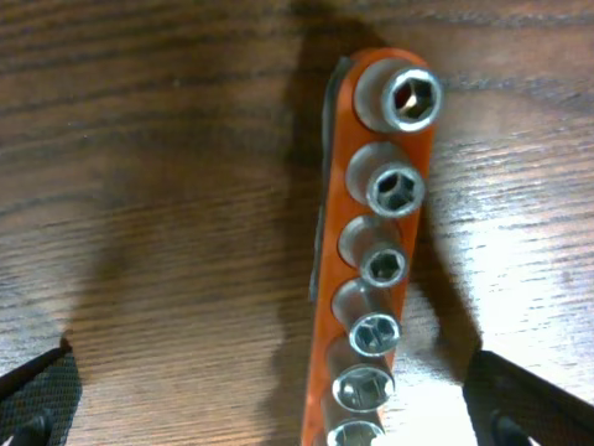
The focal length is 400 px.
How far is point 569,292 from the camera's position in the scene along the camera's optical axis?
0.096 meters

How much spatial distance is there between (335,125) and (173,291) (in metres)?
0.051

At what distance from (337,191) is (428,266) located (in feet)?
0.106

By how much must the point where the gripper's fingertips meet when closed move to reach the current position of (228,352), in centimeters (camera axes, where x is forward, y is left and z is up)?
(0.0, 0.9, 0.4)

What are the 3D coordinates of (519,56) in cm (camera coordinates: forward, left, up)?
(7.6, -4.0, 3.0)

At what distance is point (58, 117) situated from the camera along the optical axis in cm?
7.3

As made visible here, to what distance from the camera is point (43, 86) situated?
70 millimetres

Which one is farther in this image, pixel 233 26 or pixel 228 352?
pixel 228 352

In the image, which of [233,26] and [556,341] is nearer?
[233,26]

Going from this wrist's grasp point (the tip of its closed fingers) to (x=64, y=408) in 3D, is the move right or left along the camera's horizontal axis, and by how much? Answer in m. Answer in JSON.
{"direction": "left", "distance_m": 0.045}

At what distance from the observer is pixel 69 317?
89 mm

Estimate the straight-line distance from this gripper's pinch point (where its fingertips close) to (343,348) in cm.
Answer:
2.4

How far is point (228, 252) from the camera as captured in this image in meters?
0.085

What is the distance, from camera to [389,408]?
105 millimetres

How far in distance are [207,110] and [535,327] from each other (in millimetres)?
89

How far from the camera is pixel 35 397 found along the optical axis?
0.075m

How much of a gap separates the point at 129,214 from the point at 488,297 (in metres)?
0.081

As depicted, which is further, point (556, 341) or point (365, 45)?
point (556, 341)

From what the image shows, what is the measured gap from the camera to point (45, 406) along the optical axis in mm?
78

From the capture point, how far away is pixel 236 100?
7.4 cm

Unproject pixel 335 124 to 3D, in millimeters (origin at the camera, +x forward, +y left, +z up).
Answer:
(68, -6, 16)

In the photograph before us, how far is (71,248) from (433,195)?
77 mm

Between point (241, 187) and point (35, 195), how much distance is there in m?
0.042

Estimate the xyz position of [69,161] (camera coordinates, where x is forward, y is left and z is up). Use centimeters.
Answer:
(7.6, 4.5, 1.2)
